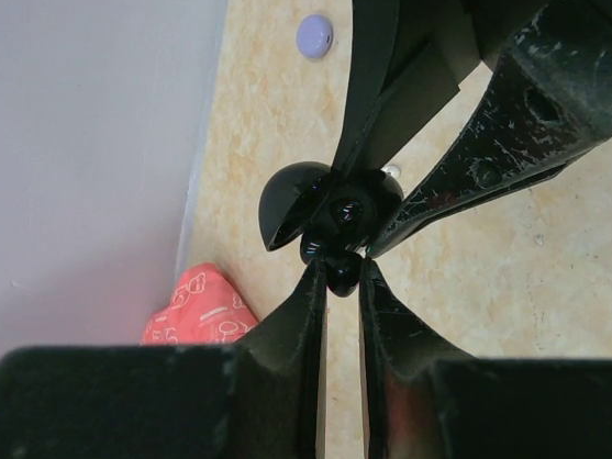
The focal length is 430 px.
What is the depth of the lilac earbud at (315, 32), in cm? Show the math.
Actual span ≈ 4.8 cm
Endpoints: (309, 57), (319, 16)
Span in pixels = √((319 − 309)² + (57 − 16)²) = 42 px
Depth = focal length × actual span / span in pixels = 430 × 4.8 / 42 = 49.1 cm
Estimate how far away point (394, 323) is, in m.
0.09
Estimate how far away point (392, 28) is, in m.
0.10
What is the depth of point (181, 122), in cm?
68.8
